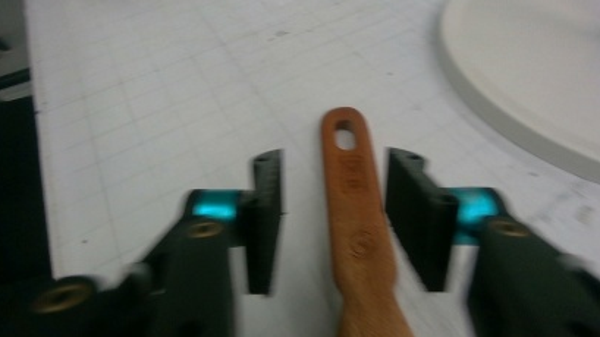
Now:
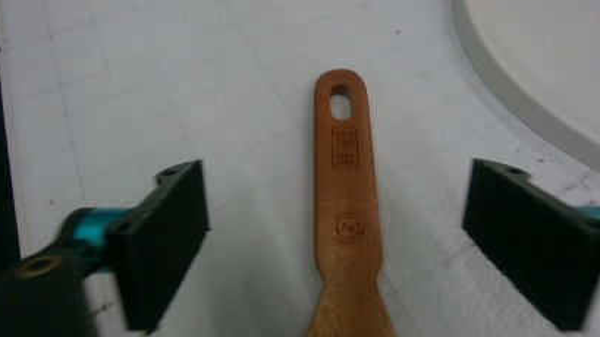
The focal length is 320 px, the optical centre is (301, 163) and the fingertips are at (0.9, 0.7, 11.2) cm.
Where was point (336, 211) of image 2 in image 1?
[349, 230]
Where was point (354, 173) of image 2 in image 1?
[362, 195]
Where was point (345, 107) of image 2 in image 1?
[349, 139]
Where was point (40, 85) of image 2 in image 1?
[74, 139]
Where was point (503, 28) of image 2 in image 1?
[481, 63]
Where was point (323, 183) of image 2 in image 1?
[335, 206]
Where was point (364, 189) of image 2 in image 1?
[373, 209]
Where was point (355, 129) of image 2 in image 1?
[360, 157]
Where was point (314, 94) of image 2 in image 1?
[321, 129]
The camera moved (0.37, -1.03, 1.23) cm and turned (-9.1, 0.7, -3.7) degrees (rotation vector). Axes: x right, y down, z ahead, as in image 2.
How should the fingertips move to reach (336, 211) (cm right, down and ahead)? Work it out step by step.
Same point in image 1: (349, 230)
Lens distortion: small
Without the rotation = (349, 230) rotated by (9.1, -0.7, 3.7) degrees = (341, 181)
Shift in y = 181 - 211 = -30 px
Pixels from centre = 181 - 163 = 18 px
Depth = (focal length * move down - pixels from centre * move ahead) / shift = (320 * (-1.03) - 18 * 1.23) / (-30) = (-329.6 - 22.14) / (-30) = -351.74 / (-30) = 11.7 cm
Right of the camera = (x - centre x) * depth / focal length = (336 - 301) * 11.7 / 320 = 1.3 cm
Down from the camera = (y - centre y) * depth / focal length = (211 - 163) * 11.7 / 320 = 1.8 cm
From the fingertips = (right, down, depth) - fingertips = (1.3, 1.8, 11.7) - (0.9, 0.7, 11.2) = (0.4, 1.1, 0.5) cm
Would the fingertips close on that exact spot? maybe
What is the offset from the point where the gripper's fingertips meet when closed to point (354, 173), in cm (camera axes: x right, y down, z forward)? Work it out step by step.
Same point in image 1: (362, 195)
Lens distortion: small
Without the rotation = (362, 195) rotated by (9.1, -0.7, 3.7) degrees = (357, 148)
Shift in y = 148 - 173 = -25 px
Pixels from centre = 148 - 163 = -15 px
Depth = (focal length * move down - pixels from centre * move ahead) / shift = (320 * (-1.03) - (-15) * 1.23) / (-25) = (-329.6 - (-18.45)) / (-25) = -311.15 / (-25) = 12.4 cm
Right of the camera = (x - centre x) * depth / focal length = (354 - 301) * 12.4 / 320 = 2.1 cm
Down from the camera = (y - centre y) * depth / focal length = (173 - 163) * 12.4 / 320 = 0.4 cm
From the fingertips = (right, down, depth) - fingertips = (2.1, 0.4, 12.4) - (0.9, 0.7, 11.2) = (1.2, -0.3, 1.2) cm
Would the fingertips close on that exact spot? maybe
